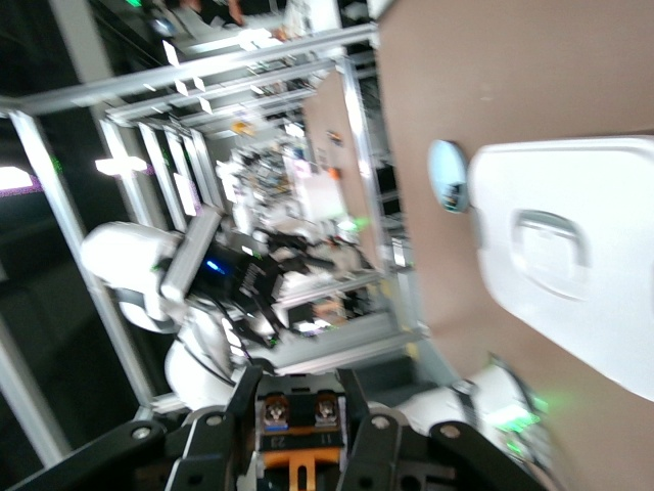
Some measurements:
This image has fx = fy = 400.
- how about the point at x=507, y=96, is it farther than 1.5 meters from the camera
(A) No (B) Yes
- (A) No
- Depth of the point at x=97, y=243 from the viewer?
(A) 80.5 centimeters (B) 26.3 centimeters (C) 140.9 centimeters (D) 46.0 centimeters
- (D) 46.0 centimeters
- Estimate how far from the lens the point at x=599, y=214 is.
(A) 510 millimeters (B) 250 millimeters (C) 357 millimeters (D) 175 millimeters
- (C) 357 millimeters
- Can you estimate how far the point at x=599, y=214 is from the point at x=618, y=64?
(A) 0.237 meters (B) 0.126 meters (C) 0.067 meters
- (A) 0.237 meters
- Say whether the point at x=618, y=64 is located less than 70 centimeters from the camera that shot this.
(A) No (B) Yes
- (B) Yes
